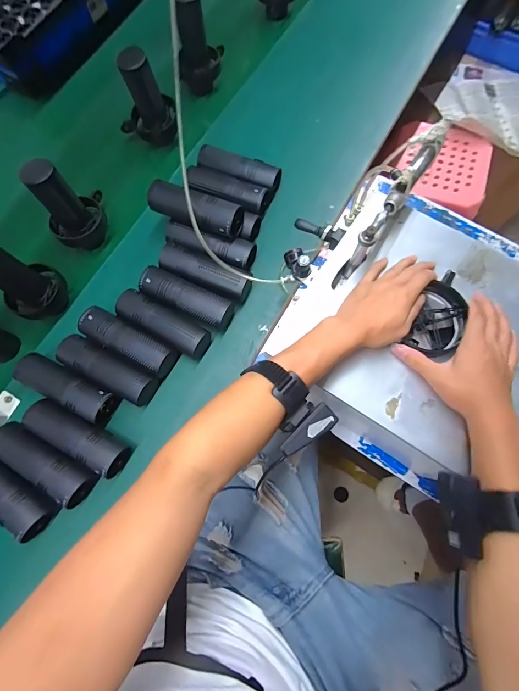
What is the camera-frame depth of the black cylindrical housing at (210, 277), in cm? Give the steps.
Edge pixels: (161, 251), (249, 292)
True size parallel to the image plane ≈ 17.4 cm
Size in the image = √((249 − 161)² + (292 − 251)²) = 97 px
Focal length ≈ 320 px
Depth = focal length × true size ÷ size in the image = 320 × 17.4 ÷ 97 = 57.4 cm
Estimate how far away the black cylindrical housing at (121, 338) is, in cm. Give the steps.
Edge pixels: (82, 314), (172, 368)
True size parallel to the image plane ≈ 17.7 cm
Size in the image = √((172 − 82)² + (368 − 314)²) = 105 px
Depth = focal length × true size ÷ size in the image = 320 × 17.7 ÷ 105 = 53.9 cm
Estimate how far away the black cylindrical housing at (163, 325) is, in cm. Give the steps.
Edge pixels: (118, 297), (208, 349)
True size parallel to the image plane ≈ 17.8 cm
Size in the image = √((208 − 118)² + (349 − 297)²) = 104 px
Depth = focal length × true size ÷ size in the image = 320 × 17.8 ÷ 104 = 54.8 cm
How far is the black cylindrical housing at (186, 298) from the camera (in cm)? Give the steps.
Edge pixels: (142, 275), (232, 320)
True size parallel to the image plane ≈ 17.7 cm
Size in the image = √((232 − 142)² + (320 − 275)²) = 101 px
Depth = focal length × true size ÷ size in the image = 320 × 17.7 ÷ 101 = 56.1 cm
